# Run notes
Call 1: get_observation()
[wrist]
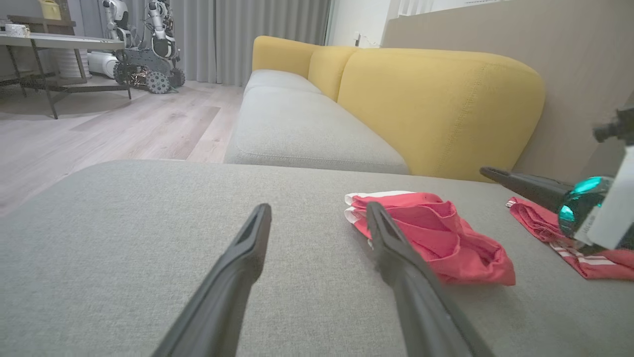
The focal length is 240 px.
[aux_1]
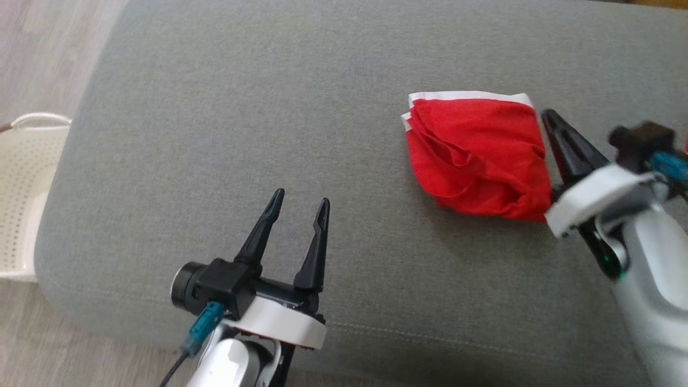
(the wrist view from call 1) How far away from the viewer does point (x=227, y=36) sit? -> About 3.121 m.
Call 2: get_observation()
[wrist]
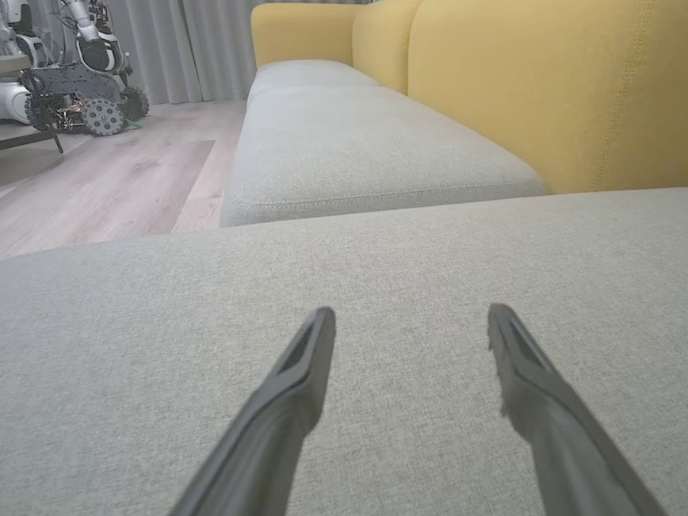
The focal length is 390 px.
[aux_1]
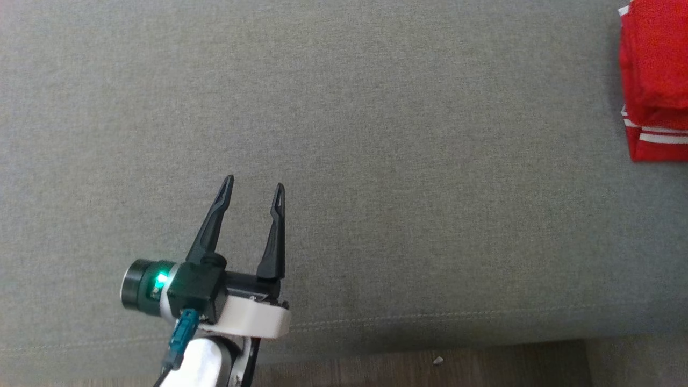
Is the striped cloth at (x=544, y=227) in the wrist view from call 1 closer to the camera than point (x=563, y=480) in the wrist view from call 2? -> No.
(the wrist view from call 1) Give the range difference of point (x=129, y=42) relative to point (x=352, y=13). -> About 0.358 m.
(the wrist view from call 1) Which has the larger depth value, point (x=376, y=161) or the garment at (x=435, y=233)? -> Point (x=376, y=161).
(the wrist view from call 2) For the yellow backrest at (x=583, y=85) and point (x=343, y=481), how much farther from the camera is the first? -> About 0.429 m.
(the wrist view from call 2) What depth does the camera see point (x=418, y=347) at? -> About 0.238 m.
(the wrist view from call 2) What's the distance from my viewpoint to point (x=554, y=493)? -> About 0.059 m.
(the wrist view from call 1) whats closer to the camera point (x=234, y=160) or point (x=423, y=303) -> Point (x=423, y=303).
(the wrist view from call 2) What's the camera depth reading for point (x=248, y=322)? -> About 0.276 m.
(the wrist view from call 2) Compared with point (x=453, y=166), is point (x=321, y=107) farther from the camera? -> Yes.
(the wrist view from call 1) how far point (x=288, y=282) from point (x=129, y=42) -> About 3.673 m.
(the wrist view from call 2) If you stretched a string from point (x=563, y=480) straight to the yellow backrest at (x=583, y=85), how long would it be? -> About 0.733 m.
